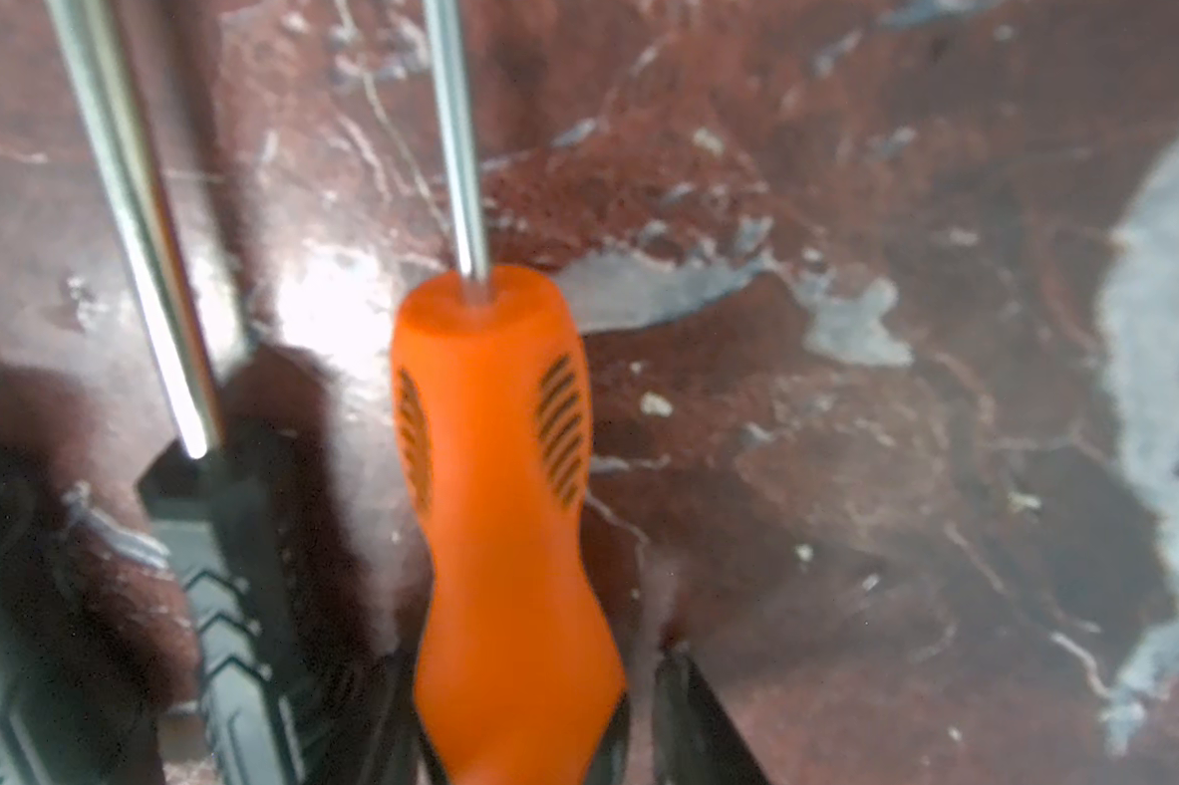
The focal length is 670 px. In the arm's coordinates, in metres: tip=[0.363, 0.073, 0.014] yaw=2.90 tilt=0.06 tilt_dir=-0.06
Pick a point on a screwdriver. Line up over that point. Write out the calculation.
Screwdriver: at (521, 672)
Where the gripper would land: (534, 689)
Offset right in the picture ≈ -0.001 m
Offset up in the picture ≈ 0.024 m
Picture right, in the arm's axes = (cos(yaw), sin(yaw)) = (cos(2.90), sin(2.90)) = (-0.971, 0.239)
Picture up, in the arm's axes = (-sin(yaw), cos(yaw)) = (-0.239, -0.971)
Move = offset right × picture right + offset up × picture up = -0.001 × (-0.971, 0.239) + 0.024 × (-0.239, -0.971) = (-0.005, -0.024) m
New position = tip + move = (0.363, 0.073) + (-0.005, -0.024) = (0.358, 0.049) m
Distance to move = √((-0.005)² + (-0.024)²) = 0.025 m
Lined up already (within 0.02 m)? 0.025 ≥ 0.02, so no
